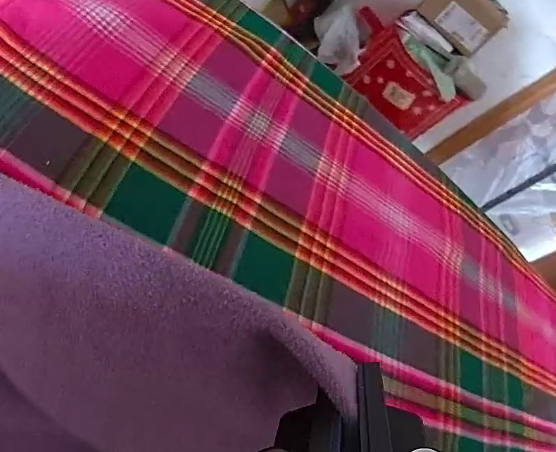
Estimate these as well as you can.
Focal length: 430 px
the spot at pixel 464,274 depth estimate - 377 mm
the spot at pixel 543,72 distance to camera - 1047 mm
estimated 3D distance, the spot at pixel 464,274 to the spot at pixel 67,106 - 353 mm
the spot at pixel 300,117/the spot at pixel 205,261 closer to camera - The spot at pixel 205,261
camera range to the spot at pixel 511,329 - 393 mm
straight-line distance the spot at pixel 543,72 to the spot at pixel 511,329 - 1016 mm
the spot at pixel 446,60 z distance from camera - 978 mm
